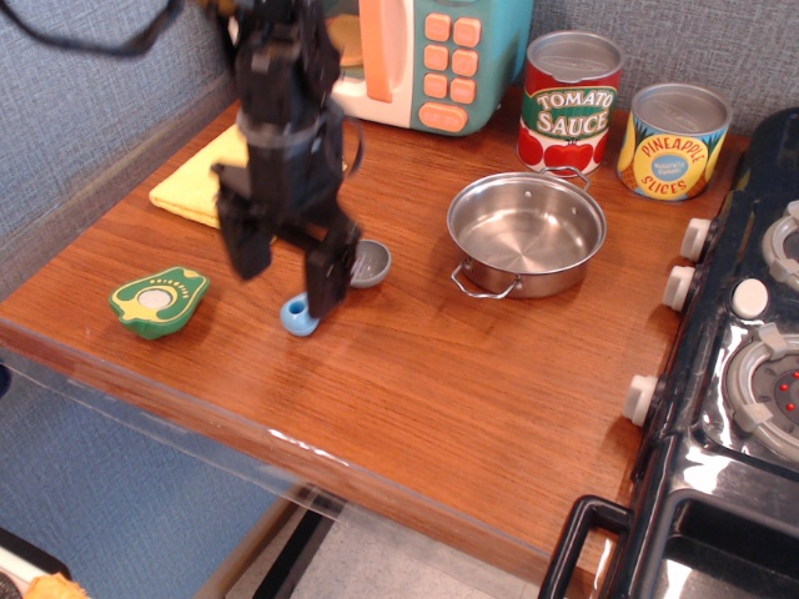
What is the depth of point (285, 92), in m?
0.345
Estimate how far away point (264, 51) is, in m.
0.345
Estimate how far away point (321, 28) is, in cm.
33.7
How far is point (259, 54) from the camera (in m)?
0.343
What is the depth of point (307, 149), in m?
0.375
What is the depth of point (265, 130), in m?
0.359
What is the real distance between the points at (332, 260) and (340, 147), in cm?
6.0
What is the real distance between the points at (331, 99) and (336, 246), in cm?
7.5
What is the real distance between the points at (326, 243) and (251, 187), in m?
0.049
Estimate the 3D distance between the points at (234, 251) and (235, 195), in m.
0.034
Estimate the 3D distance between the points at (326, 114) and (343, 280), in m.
0.095
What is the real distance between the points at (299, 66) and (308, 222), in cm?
7.8
